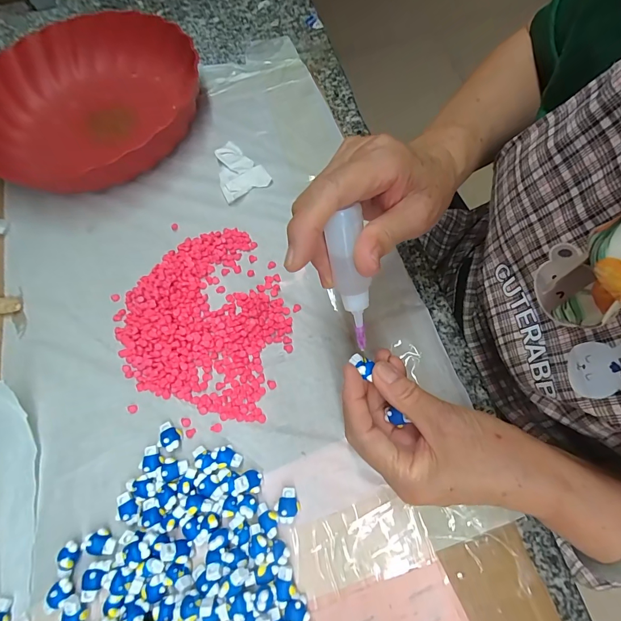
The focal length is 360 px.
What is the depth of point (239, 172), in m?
0.363
